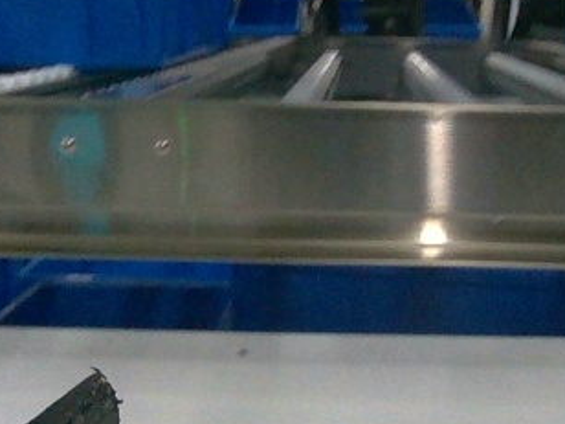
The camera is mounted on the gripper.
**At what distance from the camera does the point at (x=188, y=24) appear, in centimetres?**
110.0

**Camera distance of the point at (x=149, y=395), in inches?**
18.8

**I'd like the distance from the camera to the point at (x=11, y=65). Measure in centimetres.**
100.1

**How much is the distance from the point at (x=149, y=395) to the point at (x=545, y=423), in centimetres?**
25.2

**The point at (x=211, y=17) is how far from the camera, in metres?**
1.229

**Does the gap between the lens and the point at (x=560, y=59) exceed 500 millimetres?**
yep

